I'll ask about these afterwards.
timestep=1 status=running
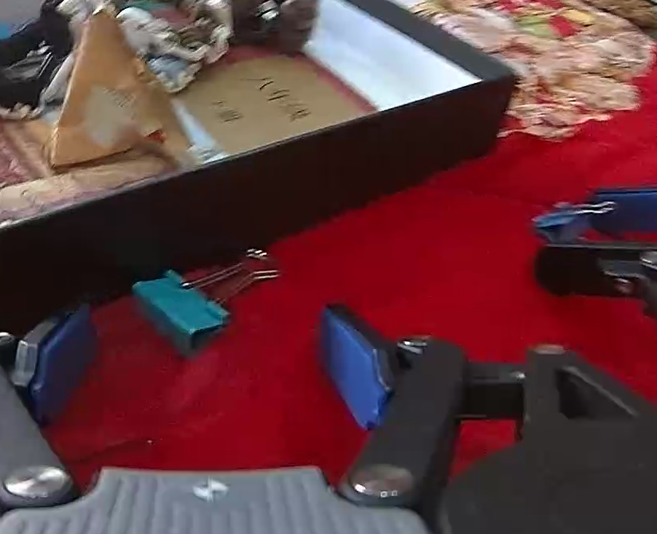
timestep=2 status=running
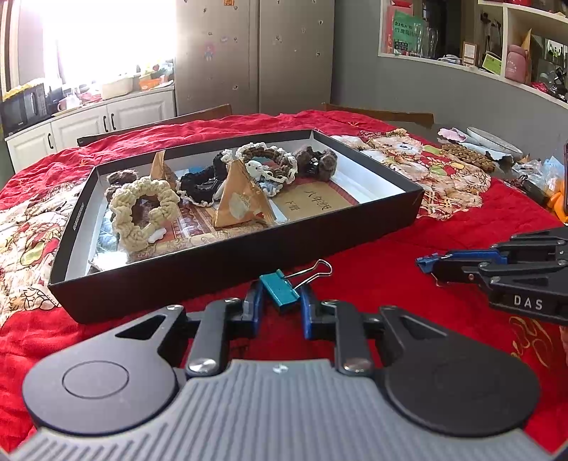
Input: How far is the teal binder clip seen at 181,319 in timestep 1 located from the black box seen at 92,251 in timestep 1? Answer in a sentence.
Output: That's roughly 3.1 centimeters.
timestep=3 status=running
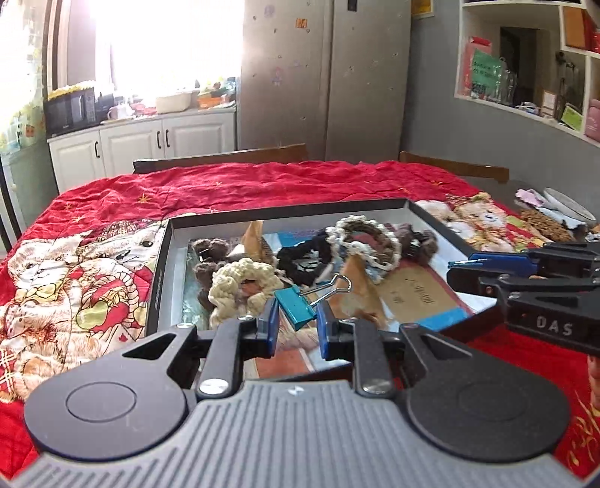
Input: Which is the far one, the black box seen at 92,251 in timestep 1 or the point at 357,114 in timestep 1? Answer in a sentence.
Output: The point at 357,114 in timestep 1, it's more distant.
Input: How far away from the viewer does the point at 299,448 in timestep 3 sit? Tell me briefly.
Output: Roughly 4.1 centimeters from the viewpoint.
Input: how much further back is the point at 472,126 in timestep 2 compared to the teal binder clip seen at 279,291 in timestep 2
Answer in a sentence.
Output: Depth difference is 60.7 centimeters.
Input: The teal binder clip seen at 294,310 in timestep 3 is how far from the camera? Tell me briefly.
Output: 15.4 centimeters.
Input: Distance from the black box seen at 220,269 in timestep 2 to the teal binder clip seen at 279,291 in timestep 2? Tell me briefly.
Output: Best guess: 4.1 centimeters.
